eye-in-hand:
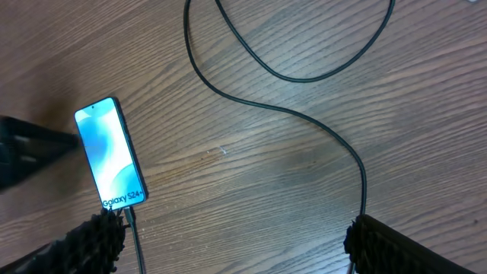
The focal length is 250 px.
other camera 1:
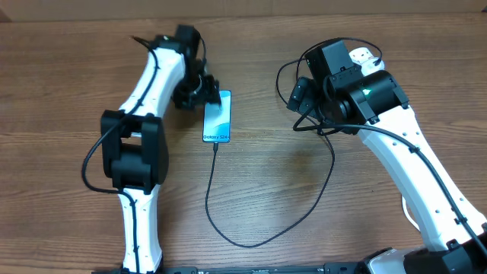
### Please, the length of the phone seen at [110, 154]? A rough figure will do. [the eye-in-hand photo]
Approx. 156 millimetres

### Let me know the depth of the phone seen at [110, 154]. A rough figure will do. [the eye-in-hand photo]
Approx. 355 millimetres

